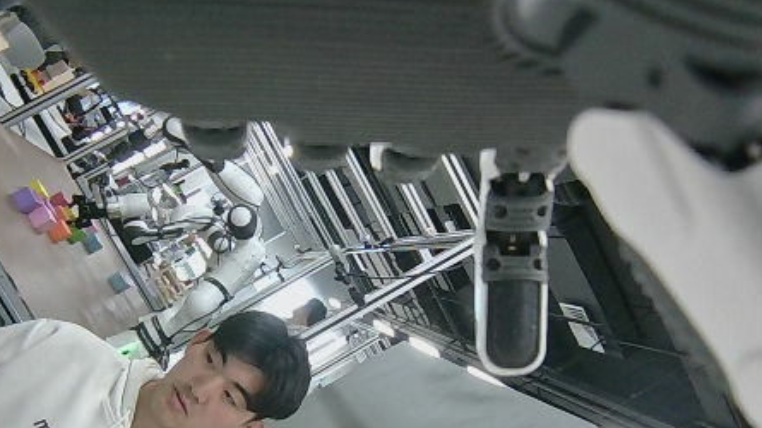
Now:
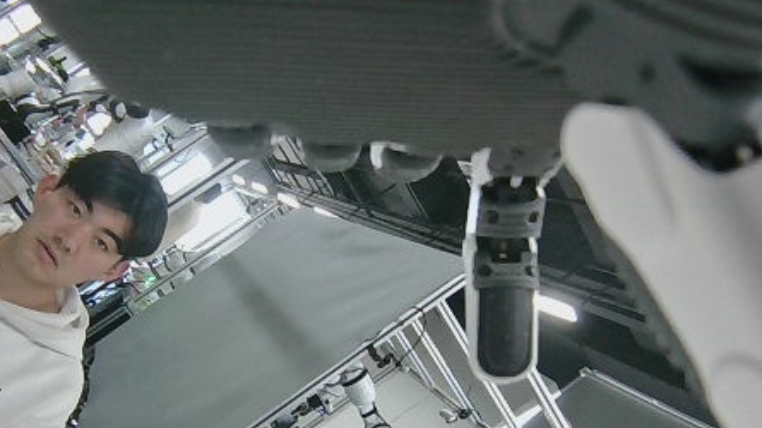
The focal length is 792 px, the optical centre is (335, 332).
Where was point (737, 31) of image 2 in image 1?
on the gripper
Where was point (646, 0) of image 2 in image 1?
on the gripper
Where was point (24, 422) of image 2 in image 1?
out of view
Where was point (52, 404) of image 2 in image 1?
out of view
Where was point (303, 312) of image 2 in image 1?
out of view
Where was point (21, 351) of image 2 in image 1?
out of view
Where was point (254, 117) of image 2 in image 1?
on the gripper
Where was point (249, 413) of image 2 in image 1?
out of view
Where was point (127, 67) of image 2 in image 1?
on the gripper
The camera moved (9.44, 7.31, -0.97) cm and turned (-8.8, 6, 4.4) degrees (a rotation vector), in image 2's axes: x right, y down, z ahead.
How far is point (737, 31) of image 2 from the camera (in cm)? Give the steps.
In image 1: it moves with the camera, so can't triangulate
Depth ≈ 7.3 cm
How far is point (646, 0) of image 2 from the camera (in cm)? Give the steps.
In image 1: it moves with the camera, so can't triangulate
Depth ≈ 7.3 cm
